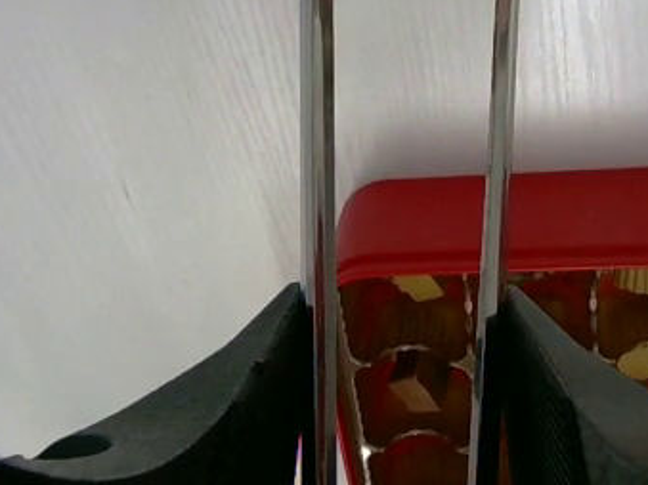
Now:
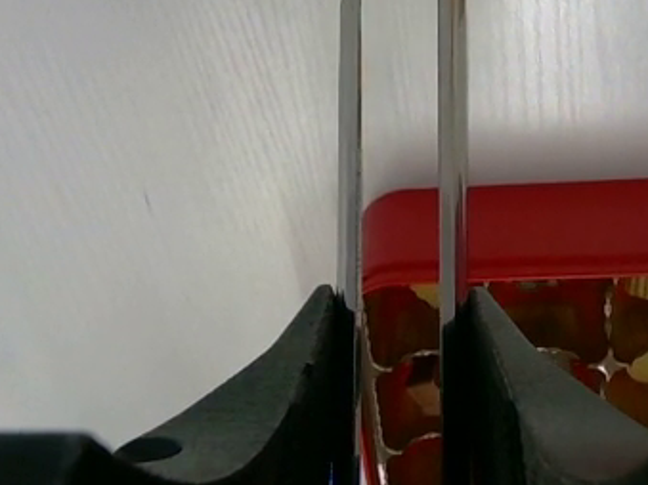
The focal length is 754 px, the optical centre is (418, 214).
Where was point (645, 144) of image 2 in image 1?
[633, 131]
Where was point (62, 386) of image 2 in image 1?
[48, 380]
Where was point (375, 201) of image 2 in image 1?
[357, 191]
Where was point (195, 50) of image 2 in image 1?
[169, 37]
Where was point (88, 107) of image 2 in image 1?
[64, 96]
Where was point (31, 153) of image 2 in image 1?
[8, 143]
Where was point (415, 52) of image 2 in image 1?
[393, 37]
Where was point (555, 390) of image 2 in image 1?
on the gripper
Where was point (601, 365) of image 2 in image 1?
hidden
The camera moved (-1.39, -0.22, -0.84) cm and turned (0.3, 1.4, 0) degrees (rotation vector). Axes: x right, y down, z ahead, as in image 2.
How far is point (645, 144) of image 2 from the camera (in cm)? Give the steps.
Same point in image 1: (633, 131)
Lens distortion: small
Corrected for the turn = (633, 131) rotated by (-0.3, -1.4, 0) degrees = (613, 136)
Disparity in x = 613 - 645 = -32 px
Pixels from centre = 613 - 418 = 195 px
Depth = (focal length * move right - pixels from centre * move ahead) / disparity = (754 * (-1.39) - 195 * (-0.84)) / (-32) = (-1048.06 - (-163.8)) / (-32) = -884.26 / (-32) = 27.6 cm
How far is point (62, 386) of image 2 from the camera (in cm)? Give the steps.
Same point in image 1: (48, 380)
Lens distortion: small
Corrected for the turn = (48, 380) rotated by (-0.3, -1.4, 0) degrees = (24, 386)
Disparity in x = 24 - 62 = -38 px
Pixels from centre = 24 - 418 = -394 px
Depth = (focal length * move right - pixels from centre * move ahead) / disparity = (754 * (-1.39) - (-394) * (-0.84)) / (-38) = (-1048.06 - 330.96) / (-38) = -1379.02 / (-38) = 36.3 cm
